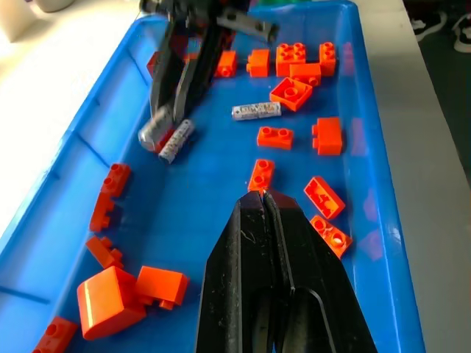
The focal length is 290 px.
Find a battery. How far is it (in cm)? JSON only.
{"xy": [259, 110], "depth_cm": 27.1}
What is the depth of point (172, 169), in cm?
26.7
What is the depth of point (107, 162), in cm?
26.5
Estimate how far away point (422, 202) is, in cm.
21.2
